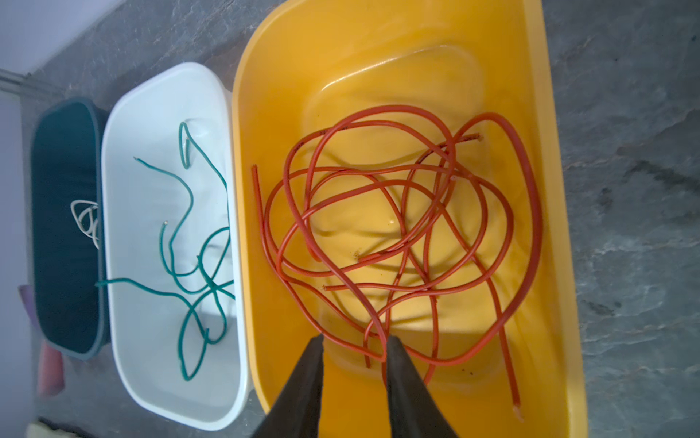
<question>How far do I need to slide sideways to line up with the yellow tub at x=341, y=49? Tell me briefly.</question>
<answer>Should be 0.6 centimetres to the left.</answer>
<question>What's the approach distance from the fingertips to the yellow tub at x=341, y=49? Tell me briefly.</question>
<answer>Roughly 13.5 centimetres ahead of the tips.</answer>
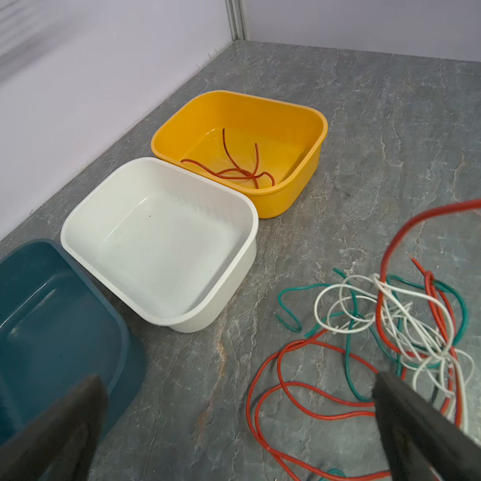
<question>How far do I need to slide sideways to line up with the yellow bin at x=318, y=125? Tell me briefly.</question>
<answer>Should be 11.9 centimetres to the right.</answer>
<question>What's the approach distance from the fingertips to the yellow bin at x=318, y=125? Tell me briefly.</question>
<answer>Roughly 33.0 centimetres ahead of the tips.</answer>
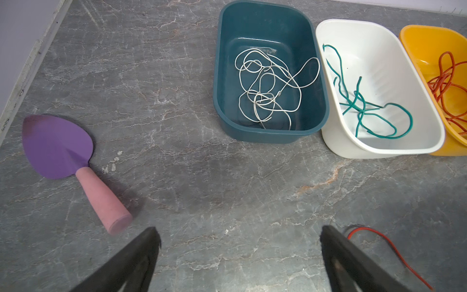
<question>How far do I need to slide sideways to line up with the white tub at x=379, y=50? Tell me briefly.</question>
<answer>Should be 28.8 centimetres to the right.</answer>
<question>What's the approach distance from the fingertips to the white tub at x=379, y=50? Tell me briefly.</question>
<answer>Roughly 30.4 centimetres ahead of the tips.</answer>
